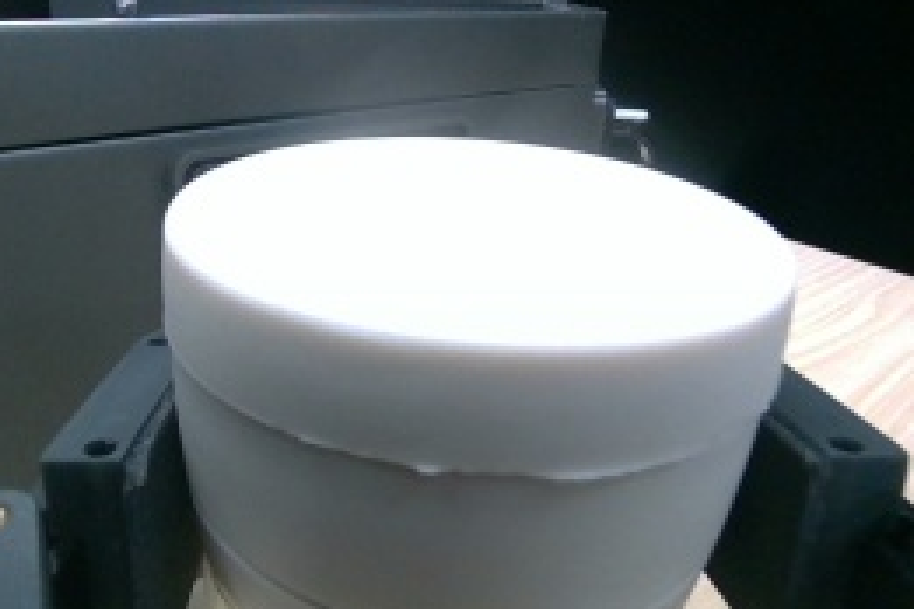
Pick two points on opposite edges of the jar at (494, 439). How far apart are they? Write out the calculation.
True size ≈ 5.3 cm
Edge pixels: (183, 439), (751, 439)
Apparent size = 751 - 183 = 568 px
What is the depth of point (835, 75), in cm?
110.1
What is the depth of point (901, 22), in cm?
102.6
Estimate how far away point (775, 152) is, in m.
1.184
